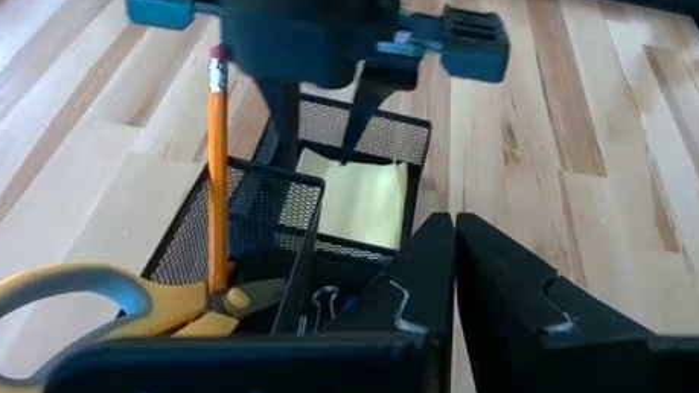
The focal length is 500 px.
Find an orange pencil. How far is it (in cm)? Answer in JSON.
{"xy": [212, 287], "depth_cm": 20.6}
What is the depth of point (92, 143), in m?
0.338
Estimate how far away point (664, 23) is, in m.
0.607
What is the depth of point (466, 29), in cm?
19.1
